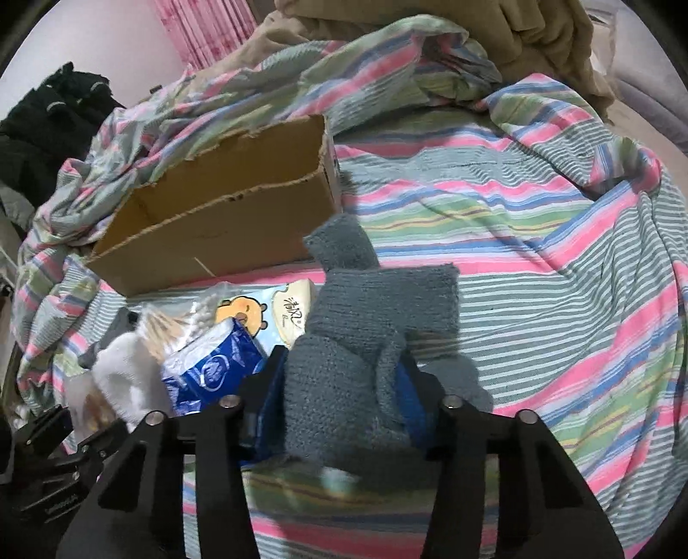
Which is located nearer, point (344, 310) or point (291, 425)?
point (291, 425)

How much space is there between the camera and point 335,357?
95 mm

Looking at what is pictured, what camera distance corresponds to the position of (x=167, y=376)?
11.1 cm

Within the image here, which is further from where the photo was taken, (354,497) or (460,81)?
(460,81)

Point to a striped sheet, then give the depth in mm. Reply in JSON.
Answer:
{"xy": [537, 267], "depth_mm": 138}

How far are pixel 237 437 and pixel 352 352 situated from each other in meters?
0.05

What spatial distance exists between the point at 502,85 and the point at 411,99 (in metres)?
0.11

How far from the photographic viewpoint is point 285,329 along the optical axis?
13.3 centimetres

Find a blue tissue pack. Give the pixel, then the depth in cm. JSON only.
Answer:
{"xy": [211, 369], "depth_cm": 11.2}

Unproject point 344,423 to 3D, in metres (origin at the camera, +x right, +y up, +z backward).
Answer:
(0.002, -0.049, -0.083)

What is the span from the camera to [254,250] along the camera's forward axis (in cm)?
17.8

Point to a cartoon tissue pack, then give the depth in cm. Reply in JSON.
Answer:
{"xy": [267, 313], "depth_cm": 14.1}

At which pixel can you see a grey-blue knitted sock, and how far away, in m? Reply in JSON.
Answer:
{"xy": [366, 326], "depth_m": 0.104}

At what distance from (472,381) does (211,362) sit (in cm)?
12.4

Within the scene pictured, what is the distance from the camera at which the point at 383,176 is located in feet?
0.76

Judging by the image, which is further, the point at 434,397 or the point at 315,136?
the point at 315,136

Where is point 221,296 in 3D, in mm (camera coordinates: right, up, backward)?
(-81, -10, -168)

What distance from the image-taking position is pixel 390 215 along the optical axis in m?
0.20

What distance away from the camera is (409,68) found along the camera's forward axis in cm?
17.7

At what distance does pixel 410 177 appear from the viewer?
0.22 meters

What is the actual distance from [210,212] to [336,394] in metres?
0.13
